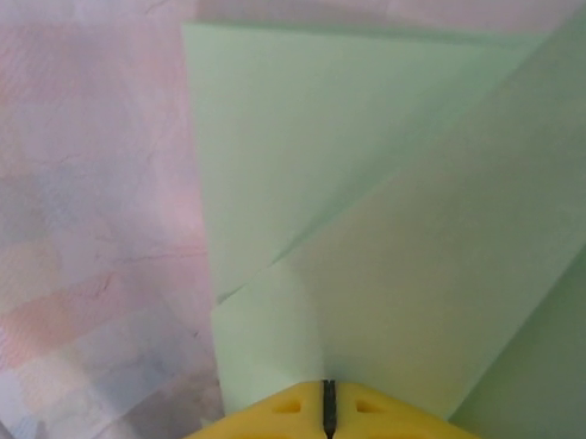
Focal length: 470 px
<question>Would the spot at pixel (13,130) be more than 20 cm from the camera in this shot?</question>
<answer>no</answer>
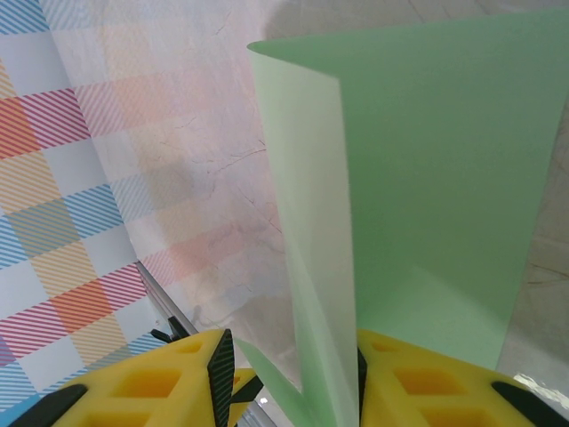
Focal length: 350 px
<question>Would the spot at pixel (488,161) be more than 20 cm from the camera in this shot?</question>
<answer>no</answer>
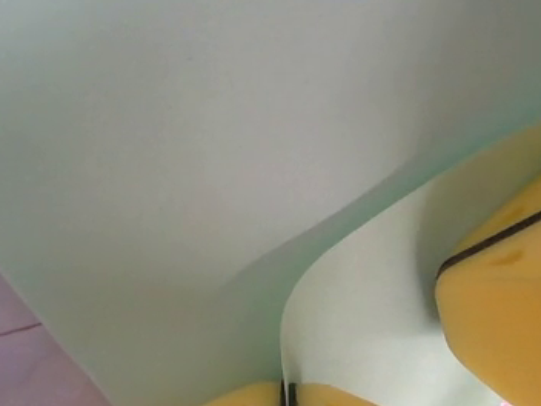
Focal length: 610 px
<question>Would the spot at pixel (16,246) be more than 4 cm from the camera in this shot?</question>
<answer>yes</answer>
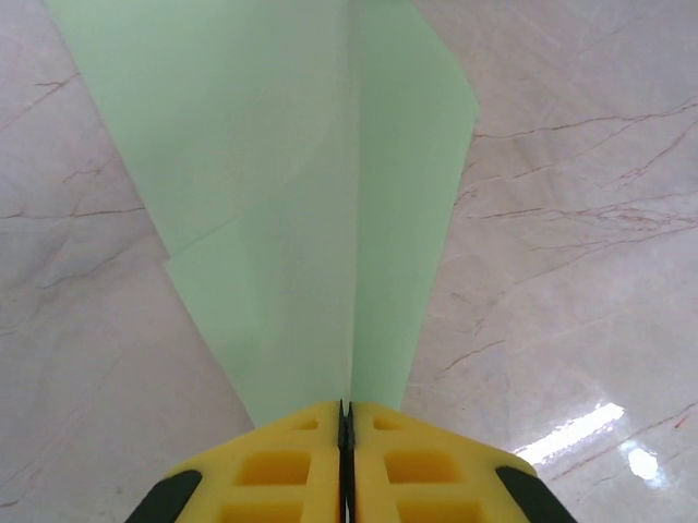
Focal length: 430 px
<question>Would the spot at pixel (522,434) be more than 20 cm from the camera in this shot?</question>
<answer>no</answer>
